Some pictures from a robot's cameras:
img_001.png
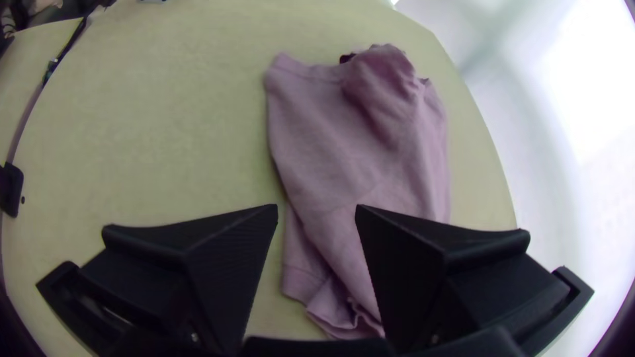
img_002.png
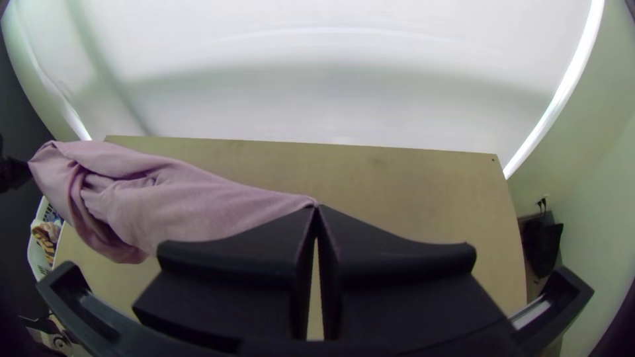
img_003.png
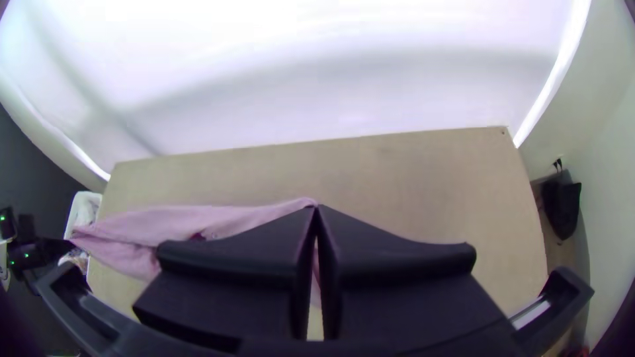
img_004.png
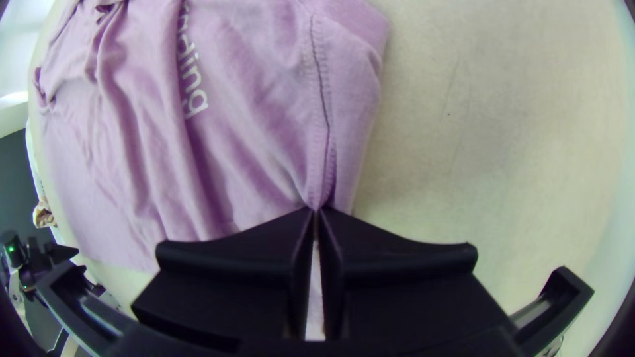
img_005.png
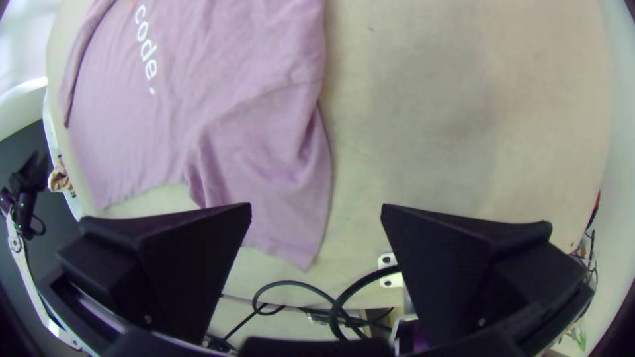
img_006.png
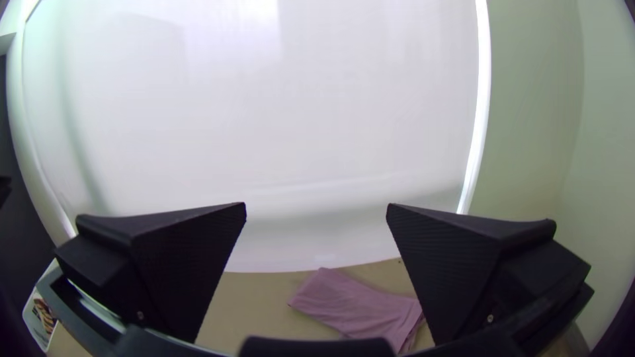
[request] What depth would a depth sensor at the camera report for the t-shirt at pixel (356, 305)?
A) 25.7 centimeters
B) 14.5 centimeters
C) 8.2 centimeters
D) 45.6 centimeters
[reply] D
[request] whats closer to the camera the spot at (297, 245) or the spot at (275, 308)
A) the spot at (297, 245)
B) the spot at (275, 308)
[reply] B
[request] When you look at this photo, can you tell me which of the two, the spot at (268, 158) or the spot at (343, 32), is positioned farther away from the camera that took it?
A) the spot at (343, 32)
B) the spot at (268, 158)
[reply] B
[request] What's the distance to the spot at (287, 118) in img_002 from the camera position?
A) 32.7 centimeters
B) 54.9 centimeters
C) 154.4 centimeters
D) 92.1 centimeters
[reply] B
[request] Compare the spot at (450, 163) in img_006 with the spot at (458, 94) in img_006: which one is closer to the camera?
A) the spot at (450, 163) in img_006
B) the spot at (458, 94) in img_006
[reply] B
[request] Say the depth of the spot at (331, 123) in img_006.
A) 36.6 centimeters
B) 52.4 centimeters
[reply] B
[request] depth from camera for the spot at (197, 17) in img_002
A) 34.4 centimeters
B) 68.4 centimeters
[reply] A
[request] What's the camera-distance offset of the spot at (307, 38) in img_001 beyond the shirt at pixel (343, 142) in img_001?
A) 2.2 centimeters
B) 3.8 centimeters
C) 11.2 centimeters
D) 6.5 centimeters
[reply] C
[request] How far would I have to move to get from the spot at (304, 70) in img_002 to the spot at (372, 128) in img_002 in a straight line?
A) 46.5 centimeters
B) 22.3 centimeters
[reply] B
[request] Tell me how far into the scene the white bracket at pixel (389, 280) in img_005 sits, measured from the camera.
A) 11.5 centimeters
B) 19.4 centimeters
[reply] B
